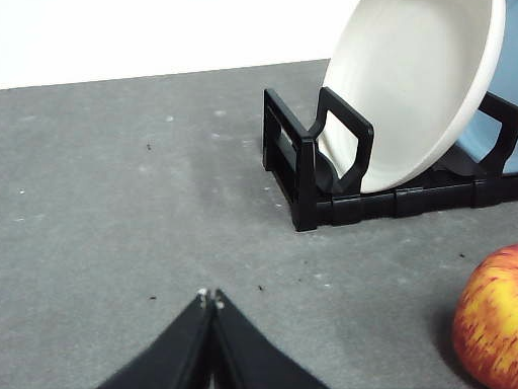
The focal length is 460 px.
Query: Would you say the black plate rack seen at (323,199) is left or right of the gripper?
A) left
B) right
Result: B
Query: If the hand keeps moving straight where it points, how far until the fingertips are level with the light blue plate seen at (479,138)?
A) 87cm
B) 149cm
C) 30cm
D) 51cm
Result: C
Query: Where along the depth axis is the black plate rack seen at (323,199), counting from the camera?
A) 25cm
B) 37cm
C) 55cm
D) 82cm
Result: B
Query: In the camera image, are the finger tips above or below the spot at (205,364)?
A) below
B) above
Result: B
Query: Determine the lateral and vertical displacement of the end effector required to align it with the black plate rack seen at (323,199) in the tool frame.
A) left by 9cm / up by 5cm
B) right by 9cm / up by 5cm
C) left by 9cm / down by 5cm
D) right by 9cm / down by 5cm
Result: D
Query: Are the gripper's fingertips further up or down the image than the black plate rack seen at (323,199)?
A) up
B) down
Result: B
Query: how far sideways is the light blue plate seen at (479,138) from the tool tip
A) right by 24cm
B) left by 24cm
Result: A
